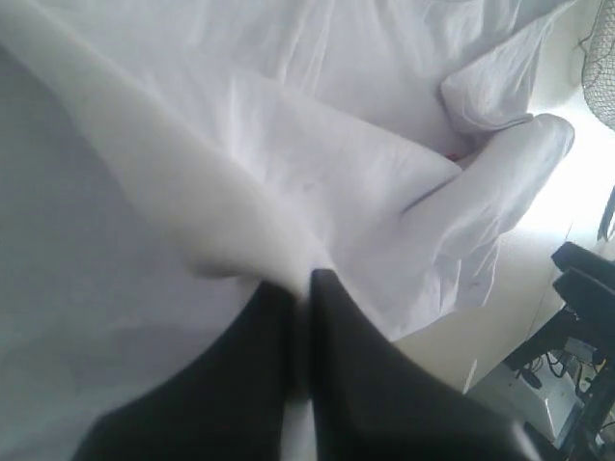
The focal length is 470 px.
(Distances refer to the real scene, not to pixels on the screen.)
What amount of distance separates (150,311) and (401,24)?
0.181m

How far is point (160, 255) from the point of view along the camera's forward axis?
175 millimetres

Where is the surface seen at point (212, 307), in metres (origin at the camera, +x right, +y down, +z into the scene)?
(-0.040, 0.033, 0.204)

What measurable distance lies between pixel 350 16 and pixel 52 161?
0.138 meters

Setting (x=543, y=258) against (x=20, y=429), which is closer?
(x=20, y=429)

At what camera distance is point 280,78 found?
0.189 m

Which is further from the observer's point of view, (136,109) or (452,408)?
(136,109)

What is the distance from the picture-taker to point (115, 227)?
15.8cm

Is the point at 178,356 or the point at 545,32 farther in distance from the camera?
the point at 545,32

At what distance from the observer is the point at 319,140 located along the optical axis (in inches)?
8.58

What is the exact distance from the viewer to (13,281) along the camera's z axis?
0.463ft

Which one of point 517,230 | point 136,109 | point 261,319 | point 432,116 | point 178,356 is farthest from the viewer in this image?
point 517,230

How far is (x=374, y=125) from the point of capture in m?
0.247

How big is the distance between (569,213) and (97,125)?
79.8cm

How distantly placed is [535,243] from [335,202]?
522mm

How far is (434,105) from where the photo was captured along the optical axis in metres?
0.293

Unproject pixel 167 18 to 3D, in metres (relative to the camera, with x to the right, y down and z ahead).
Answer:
(-0.043, -0.065, 0.145)

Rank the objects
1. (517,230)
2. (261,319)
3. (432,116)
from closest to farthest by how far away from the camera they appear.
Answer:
(261,319) < (432,116) < (517,230)

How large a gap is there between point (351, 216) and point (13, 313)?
6.47 inches

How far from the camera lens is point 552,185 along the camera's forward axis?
61.8 centimetres

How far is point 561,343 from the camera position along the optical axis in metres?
1.008

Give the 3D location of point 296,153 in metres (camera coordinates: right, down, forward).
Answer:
(-0.005, -0.035, 0.213)

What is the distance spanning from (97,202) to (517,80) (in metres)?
0.335
